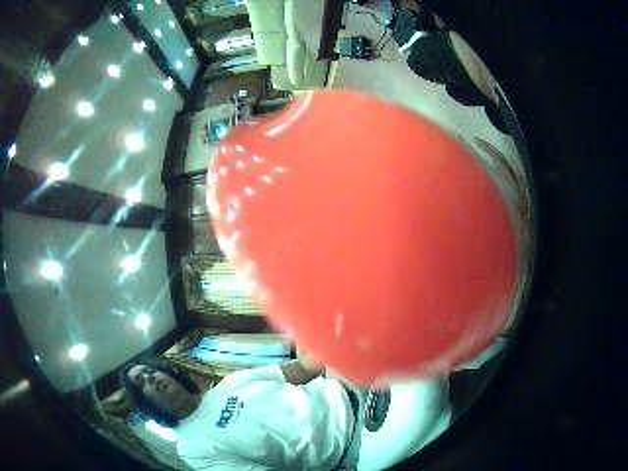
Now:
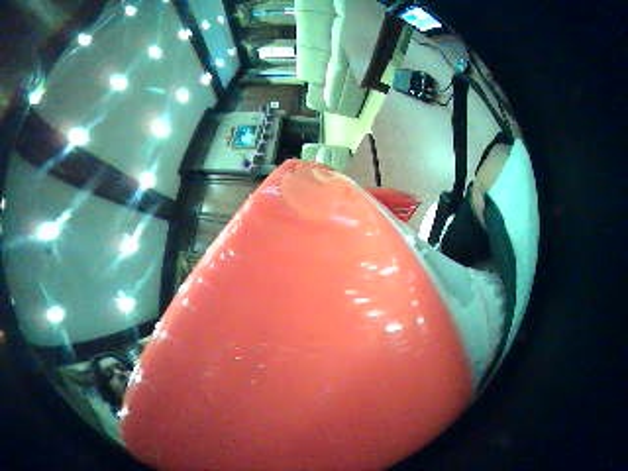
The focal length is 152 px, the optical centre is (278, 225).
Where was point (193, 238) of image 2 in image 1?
[191, 241]
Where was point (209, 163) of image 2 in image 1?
[189, 165]
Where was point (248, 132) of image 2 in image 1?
[222, 126]
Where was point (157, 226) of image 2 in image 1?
[155, 238]
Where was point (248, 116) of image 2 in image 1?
[218, 110]
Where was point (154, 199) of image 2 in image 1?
[142, 212]
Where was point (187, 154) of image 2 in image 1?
[166, 161]
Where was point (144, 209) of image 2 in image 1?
[137, 225]
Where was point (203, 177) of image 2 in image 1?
[186, 180]
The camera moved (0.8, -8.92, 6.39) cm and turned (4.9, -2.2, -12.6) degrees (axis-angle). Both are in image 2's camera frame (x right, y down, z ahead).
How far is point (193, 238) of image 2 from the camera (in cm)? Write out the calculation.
Same point in image 1: (191, 241)
Lens distortion: too large to triangulate
Depth by eye ≈ 327.6 cm
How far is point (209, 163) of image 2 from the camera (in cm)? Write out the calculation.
Same point in image 1: (189, 165)
Lens distortion: too large to triangulate
Depth by eye ≈ 327.8 cm
